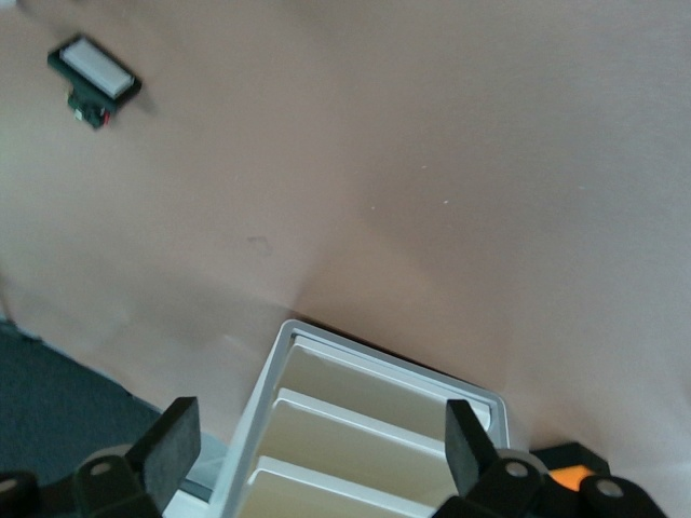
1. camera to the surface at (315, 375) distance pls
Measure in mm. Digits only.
469
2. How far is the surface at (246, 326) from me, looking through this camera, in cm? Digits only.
51.8
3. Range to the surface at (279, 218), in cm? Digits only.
38.1
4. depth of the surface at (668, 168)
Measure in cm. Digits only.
27.6
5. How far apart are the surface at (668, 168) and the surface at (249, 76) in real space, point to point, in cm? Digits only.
29.1
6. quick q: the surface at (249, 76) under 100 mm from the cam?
no
